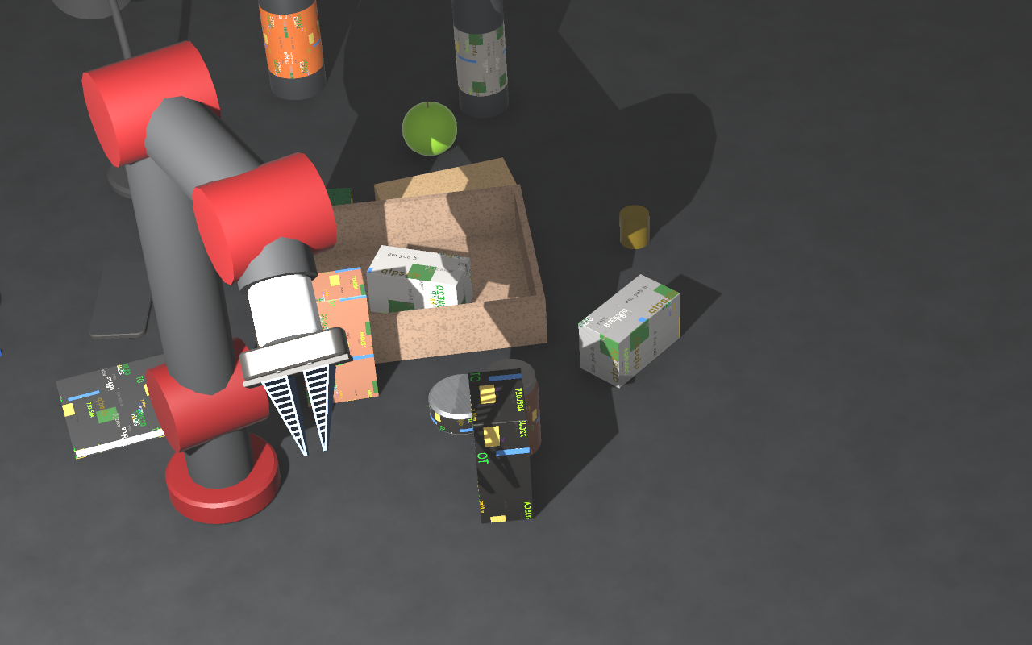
Estimate the camera's range to the point at (638, 355).
a) 8.7 ft
b) 13.0 ft
Answer: a
Is the box at (630, 330) nearer to the camera than the point at (211, 72), or the other way round?
a) the box at (630, 330)
b) the point at (211, 72)
Answer: a
How far does the cylinder at (634, 226) lie from the point of view of this shot?
a) 9.4 ft
b) 3.9 ft
c) 6.0 ft
Answer: a
Kindly provide the distance between the box at (630, 330) and the cylinder at (634, 226).
a) 0.5 ft
b) 0.9 ft
c) 0.3 ft
Answer: b
Which is farther away in this picture, the point at (285, 301) or the point at (459, 276)?
a) the point at (459, 276)
b) the point at (285, 301)
Answer: a
What's the depth to the point at (782, 235)?
a) 32.8 ft
b) 5.1 ft
c) 17.6 ft
d) 9.5 ft
Answer: d
Does the point at (225, 114) appear closer to the camera than the point at (76, 583) in this picture?
a) Yes
b) No
Answer: b
What is the true 3D distance from the point at (225, 114) to the point at (285, 301)?
a) 3.9 ft
b) 0.9 ft
c) 1.9 ft
d) 8.3 ft
Answer: a
